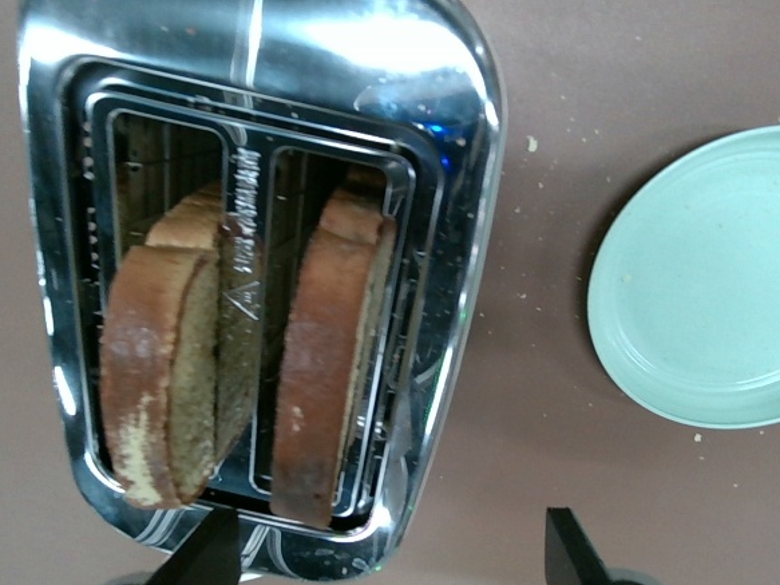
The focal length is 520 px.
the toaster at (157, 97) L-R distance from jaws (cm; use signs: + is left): +7.0
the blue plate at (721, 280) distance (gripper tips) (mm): 282
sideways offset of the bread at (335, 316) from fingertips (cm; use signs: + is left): +1.4
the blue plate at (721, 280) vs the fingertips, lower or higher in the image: higher
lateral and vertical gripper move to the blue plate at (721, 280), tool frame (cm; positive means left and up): (-20.3, +7.5)
